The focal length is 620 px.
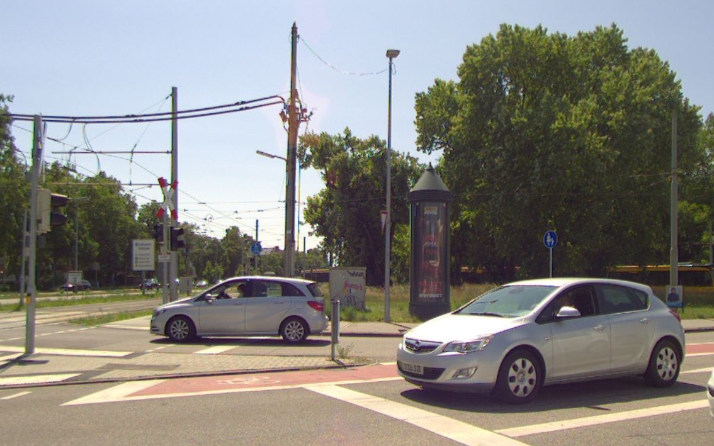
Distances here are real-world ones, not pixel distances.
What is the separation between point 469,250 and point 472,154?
20523 millimetres

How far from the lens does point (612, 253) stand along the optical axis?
2006 inches

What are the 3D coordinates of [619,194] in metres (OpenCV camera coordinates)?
(17.51, -1.80, 42.06)

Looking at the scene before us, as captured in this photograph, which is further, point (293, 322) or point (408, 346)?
point (293, 322)

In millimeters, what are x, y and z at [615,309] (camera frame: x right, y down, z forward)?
(3430, 1110, 8264)

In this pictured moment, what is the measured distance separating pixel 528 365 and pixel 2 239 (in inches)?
3110

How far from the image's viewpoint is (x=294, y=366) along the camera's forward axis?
10314 mm

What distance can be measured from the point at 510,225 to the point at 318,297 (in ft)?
99.3

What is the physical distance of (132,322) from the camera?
757 inches

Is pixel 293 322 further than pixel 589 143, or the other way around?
pixel 589 143

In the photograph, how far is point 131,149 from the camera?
29.9m

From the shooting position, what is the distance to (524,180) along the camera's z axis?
3892cm

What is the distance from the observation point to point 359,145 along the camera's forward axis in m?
48.1

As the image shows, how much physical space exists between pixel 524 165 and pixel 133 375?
32.7 m

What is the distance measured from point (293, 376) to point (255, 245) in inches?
995

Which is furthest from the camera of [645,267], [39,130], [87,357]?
[645,267]

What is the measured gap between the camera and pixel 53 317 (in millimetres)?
21295

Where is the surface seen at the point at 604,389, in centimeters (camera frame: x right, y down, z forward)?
(318, 206, 792)

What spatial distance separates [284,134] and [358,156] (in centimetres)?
2473

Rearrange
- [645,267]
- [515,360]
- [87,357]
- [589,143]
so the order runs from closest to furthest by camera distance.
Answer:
[515,360] < [87,357] < [589,143] < [645,267]

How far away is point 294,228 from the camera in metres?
24.0

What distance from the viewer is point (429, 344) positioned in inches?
289

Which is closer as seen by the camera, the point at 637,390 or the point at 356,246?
the point at 637,390
